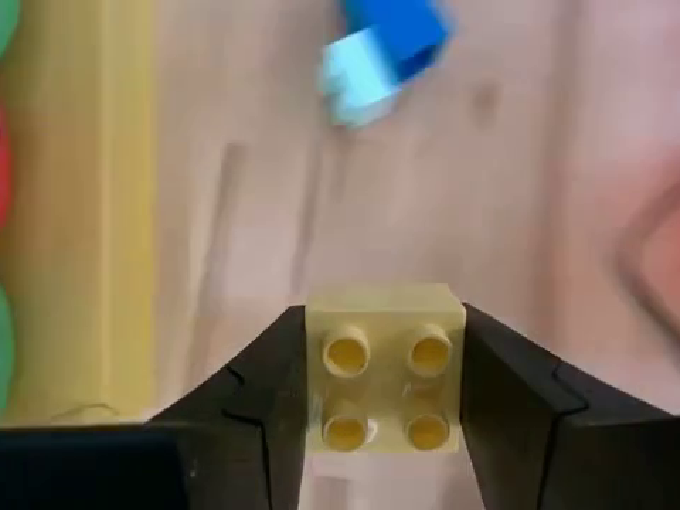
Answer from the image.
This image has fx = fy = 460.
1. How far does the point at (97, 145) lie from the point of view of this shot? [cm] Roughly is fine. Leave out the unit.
22
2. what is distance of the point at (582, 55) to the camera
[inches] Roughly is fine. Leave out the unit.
10
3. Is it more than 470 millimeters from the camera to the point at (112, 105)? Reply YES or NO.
NO
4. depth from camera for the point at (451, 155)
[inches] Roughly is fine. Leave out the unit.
9
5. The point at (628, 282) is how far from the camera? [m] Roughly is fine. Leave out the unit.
0.24
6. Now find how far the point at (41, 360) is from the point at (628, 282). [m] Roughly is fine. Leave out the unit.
0.29
